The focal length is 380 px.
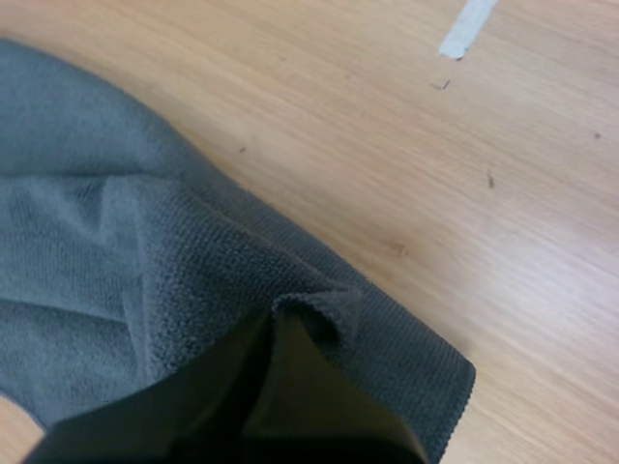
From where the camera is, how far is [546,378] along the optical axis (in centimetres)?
15.4

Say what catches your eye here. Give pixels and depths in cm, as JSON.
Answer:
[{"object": "towel", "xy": [115, 241], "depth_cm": 19.0}]

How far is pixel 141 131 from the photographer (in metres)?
0.19

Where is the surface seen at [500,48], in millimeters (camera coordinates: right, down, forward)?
(83, -81, 167)

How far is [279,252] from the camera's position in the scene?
0.14 metres

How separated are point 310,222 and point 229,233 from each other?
0.05 meters

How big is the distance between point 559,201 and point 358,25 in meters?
0.12

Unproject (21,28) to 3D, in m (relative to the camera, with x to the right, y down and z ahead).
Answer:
(-0.186, -0.127, 0.236)

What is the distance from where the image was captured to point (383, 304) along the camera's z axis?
0.527 feet

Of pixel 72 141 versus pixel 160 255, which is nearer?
pixel 160 255

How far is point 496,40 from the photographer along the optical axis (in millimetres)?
167

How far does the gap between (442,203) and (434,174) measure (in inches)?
0.54

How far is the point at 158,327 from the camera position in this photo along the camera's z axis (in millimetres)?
129

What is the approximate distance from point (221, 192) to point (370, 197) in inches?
2.84

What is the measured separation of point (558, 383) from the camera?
153 millimetres

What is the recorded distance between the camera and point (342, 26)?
185 millimetres

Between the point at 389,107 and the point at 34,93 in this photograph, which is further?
the point at 34,93

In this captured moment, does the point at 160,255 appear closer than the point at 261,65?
Yes
